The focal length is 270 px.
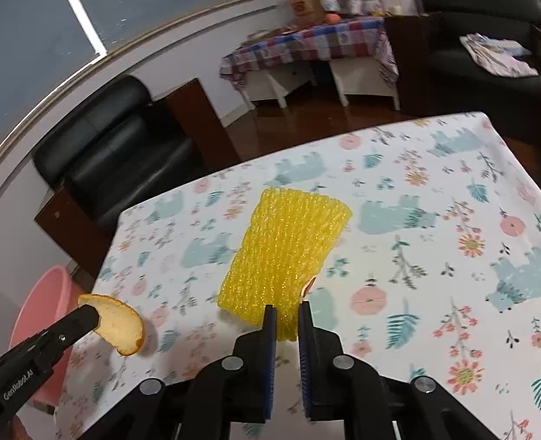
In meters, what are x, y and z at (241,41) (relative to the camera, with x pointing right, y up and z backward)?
(-0.258, 1.481, -1.843)

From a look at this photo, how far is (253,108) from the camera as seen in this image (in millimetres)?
2122

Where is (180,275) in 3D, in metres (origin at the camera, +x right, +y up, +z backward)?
(-0.089, -0.053, -0.247)

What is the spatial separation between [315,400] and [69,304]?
33.2cm

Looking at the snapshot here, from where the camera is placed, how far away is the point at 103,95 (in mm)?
1226

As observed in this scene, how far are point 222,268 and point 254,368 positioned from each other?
15.8 cm

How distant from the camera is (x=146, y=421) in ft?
0.156

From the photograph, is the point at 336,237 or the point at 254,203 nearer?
the point at 336,237

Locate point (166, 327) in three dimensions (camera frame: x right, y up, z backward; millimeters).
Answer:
(-93, -92, -208)

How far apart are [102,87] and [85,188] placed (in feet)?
2.184

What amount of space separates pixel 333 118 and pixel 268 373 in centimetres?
156.8

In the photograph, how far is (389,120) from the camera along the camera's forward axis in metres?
1.229

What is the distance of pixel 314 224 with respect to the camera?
13.8cm

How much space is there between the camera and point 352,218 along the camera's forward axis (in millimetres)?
211

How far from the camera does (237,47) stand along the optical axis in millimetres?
1847

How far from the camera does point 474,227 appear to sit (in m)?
0.156

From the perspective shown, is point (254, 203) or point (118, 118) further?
point (118, 118)

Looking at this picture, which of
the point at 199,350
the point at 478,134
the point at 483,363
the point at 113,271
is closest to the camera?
the point at 483,363

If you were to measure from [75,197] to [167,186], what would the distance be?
1.408 ft

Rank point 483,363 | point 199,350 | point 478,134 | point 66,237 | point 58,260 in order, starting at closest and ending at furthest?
point 483,363 → point 199,350 → point 478,134 → point 66,237 → point 58,260

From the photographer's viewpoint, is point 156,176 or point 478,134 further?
point 156,176

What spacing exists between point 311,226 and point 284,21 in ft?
8.515

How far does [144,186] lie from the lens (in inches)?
39.73
